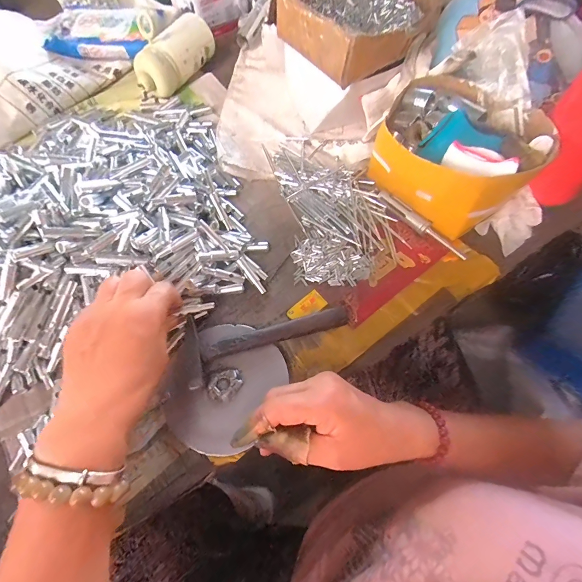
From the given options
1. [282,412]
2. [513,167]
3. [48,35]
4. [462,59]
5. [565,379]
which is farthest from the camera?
[565,379]

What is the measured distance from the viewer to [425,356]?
1.561 feet

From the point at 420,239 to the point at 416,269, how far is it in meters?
0.045

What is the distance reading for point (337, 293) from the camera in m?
0.377

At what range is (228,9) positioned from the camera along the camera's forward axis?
59.6cm

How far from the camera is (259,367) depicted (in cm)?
33.3

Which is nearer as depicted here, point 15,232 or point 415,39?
point 15,232

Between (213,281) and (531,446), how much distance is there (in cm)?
37.4

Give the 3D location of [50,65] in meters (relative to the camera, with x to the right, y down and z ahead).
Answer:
(-0.382, -0.357, 0.508)

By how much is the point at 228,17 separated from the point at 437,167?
545 millimetres

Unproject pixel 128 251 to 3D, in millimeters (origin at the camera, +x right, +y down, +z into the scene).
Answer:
(-185, -45, 365)

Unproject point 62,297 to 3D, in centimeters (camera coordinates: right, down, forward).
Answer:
(-24.3, 0.7, 34.0)

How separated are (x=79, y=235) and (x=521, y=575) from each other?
18.25 inches

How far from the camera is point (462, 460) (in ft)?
1.012

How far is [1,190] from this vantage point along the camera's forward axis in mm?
362

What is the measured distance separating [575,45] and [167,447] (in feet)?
2.300

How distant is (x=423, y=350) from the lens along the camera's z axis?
0.477 metres

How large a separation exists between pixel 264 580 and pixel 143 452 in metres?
0.248

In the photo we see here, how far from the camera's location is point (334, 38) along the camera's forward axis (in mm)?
373

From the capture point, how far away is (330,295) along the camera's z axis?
1.235ft

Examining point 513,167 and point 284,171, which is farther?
point 284,171

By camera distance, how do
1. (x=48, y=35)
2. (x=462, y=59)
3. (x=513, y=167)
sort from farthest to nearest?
(x=48, y=35)
(x=462, y=59)
(x=513, y=167)

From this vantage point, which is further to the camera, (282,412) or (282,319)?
(282,319)
